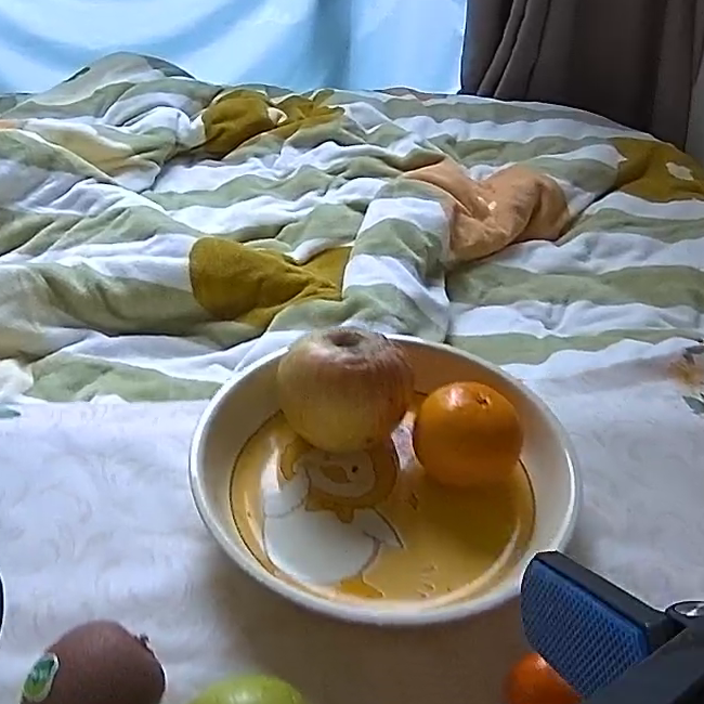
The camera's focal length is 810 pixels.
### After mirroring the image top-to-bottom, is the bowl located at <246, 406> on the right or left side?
Left.

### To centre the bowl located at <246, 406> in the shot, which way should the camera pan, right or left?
Left.

